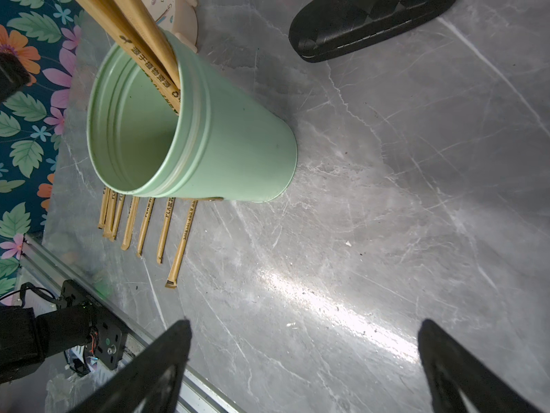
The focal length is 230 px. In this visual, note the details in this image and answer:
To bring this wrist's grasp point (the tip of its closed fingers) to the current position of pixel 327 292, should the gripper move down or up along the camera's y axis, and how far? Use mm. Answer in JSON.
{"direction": "down", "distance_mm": 38}

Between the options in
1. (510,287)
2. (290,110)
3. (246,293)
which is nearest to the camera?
(510,287)

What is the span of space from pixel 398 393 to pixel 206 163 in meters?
0.26

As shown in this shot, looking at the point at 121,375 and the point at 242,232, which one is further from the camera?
the point at 242,232

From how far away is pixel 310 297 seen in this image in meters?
0.26

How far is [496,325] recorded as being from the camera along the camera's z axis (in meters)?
0.18

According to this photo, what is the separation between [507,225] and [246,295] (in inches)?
10.84

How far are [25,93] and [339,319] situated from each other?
0.75m

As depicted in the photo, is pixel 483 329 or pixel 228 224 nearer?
pixel 483 329

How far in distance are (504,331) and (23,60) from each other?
88.0cm

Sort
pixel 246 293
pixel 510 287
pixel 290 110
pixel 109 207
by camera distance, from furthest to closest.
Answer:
pixel 109 207
pixel 246 293
pixel 290 110
pixel 510 287

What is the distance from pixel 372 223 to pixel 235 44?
0.948 ft

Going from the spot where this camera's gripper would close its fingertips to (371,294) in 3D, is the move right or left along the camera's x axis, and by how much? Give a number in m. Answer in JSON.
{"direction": "right", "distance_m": 0.088}

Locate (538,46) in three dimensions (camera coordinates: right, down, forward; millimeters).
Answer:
(218, -124, 167)

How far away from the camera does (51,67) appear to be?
56.1cm

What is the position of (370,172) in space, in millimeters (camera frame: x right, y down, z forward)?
(99, -33, 231)

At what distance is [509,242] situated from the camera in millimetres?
174

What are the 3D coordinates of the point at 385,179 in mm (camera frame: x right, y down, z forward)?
(112, -26, 223)

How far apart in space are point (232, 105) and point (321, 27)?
137 mm

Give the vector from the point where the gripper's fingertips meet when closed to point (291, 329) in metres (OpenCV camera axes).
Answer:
(0.011, 0.084, 0.174)

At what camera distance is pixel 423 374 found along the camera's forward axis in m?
0.20

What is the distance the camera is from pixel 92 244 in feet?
1.57

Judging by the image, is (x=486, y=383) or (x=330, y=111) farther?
(x=330, y=111)

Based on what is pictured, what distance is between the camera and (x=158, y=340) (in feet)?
0.29

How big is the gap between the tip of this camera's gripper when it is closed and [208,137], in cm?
12.0

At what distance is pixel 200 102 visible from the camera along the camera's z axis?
5.75 inches

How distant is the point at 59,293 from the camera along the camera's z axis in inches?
20.74
